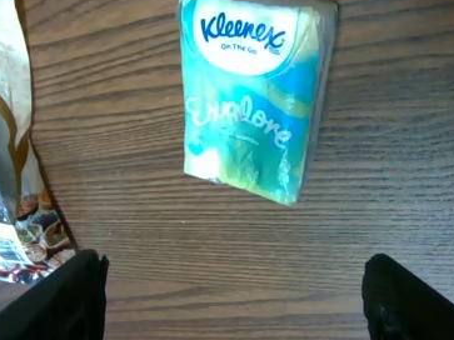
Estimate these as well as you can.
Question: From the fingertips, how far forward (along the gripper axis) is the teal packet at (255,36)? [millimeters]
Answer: Around 59 millimeters.

